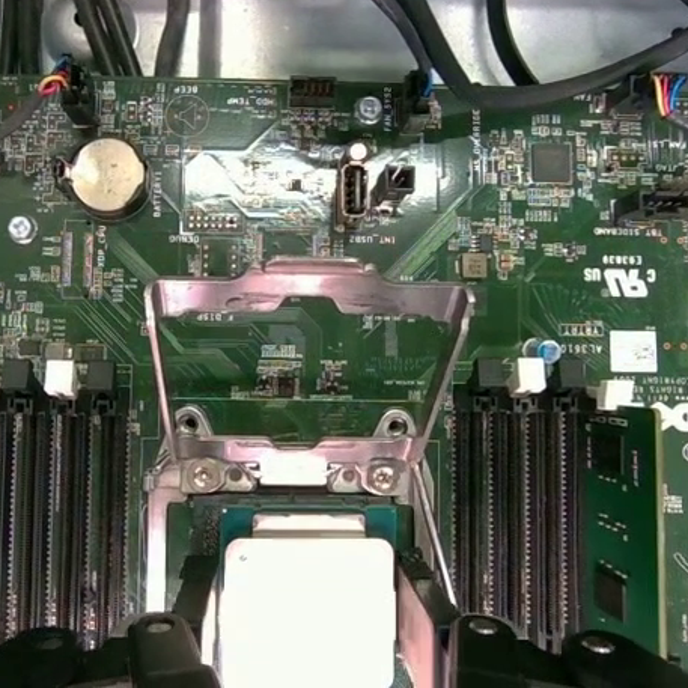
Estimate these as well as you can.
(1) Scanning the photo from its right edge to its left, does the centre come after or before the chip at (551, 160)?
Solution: after
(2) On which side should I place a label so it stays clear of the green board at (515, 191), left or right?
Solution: left
